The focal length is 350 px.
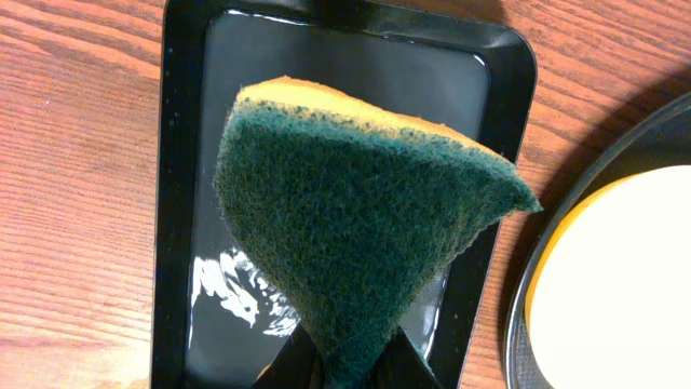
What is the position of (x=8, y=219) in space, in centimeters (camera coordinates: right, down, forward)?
(-20.8, 1.5, 21.2)

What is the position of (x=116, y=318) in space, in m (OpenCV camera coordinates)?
(-0.155, 0.083, 0.233)

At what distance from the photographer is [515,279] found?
25.6 cm

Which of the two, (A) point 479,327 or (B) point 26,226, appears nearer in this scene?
(B) point 26,226

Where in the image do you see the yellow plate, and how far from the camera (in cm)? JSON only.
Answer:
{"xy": [625, 292], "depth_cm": 26.0}

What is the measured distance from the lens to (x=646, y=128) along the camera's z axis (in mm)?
230

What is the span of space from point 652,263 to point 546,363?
108 mm

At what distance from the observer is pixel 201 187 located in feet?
0.709

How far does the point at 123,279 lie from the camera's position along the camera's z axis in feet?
0.748

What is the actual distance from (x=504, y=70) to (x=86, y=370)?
1.095 feet

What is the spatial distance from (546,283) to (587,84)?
137mm

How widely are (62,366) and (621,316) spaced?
1.333ft

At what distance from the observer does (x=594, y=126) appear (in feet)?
0.774

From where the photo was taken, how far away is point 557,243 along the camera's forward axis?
0.235 metres

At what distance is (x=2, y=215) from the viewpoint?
0.211 metres

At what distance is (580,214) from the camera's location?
0.763 ft

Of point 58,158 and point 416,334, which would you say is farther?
point 416,334

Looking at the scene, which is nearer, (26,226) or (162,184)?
(162,184)

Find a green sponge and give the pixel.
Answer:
[356, 216]
